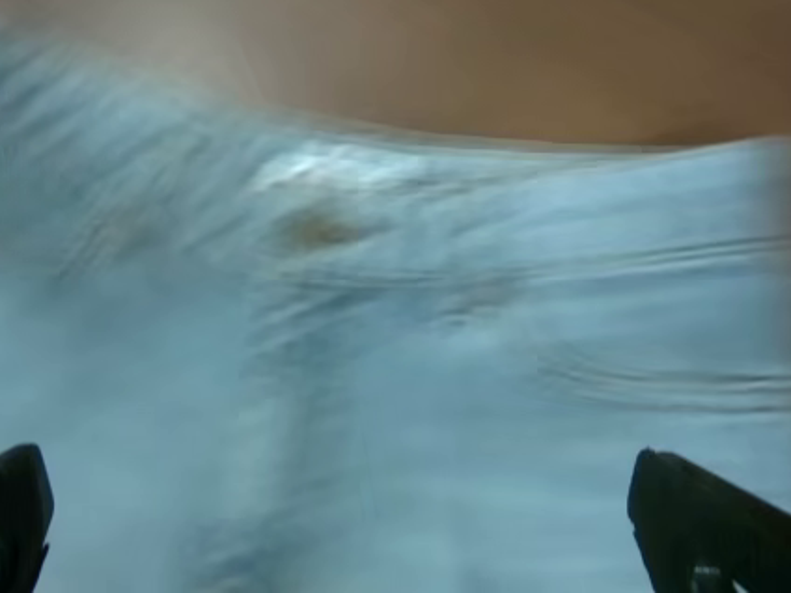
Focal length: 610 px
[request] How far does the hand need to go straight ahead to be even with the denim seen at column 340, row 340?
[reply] The denim seen at column 340, row 340: 6 in.
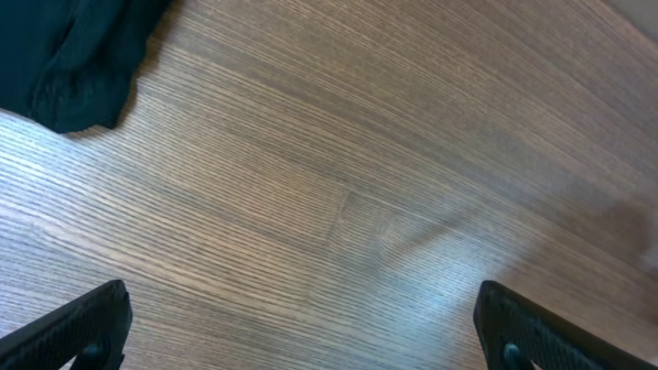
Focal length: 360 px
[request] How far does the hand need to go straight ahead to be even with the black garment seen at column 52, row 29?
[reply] The black garment seen at column 52, row 29: 4 in.
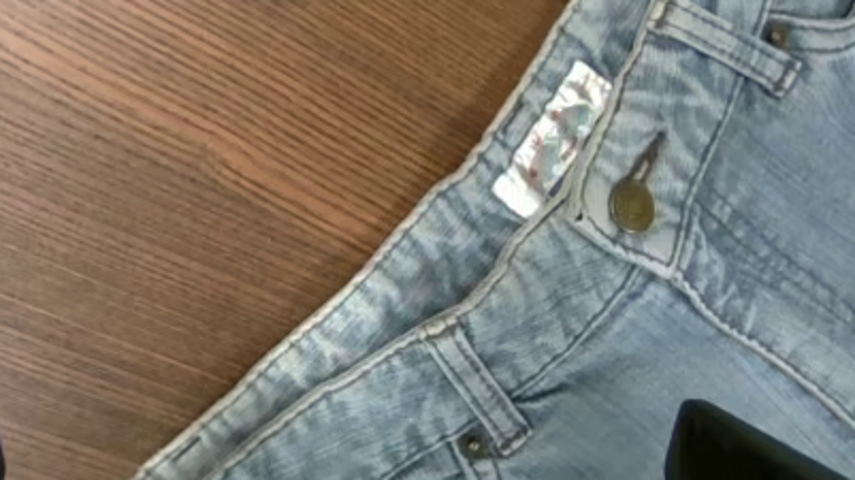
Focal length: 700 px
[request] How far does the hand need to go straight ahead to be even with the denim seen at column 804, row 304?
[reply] The denim seen at column 804, row 304: 5 in.
